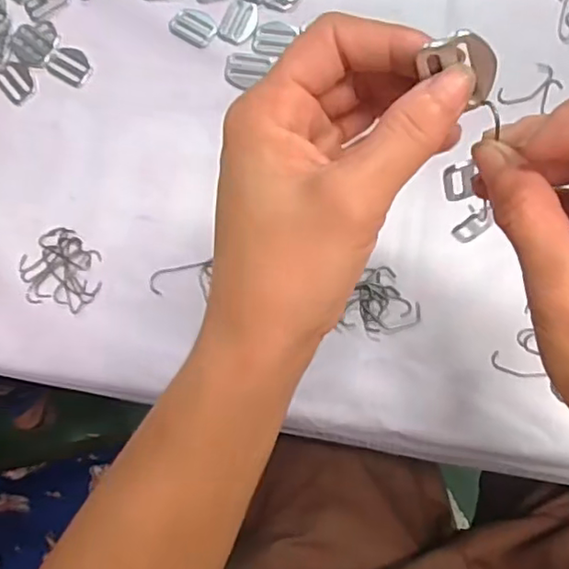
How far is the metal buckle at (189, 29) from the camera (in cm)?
41.9
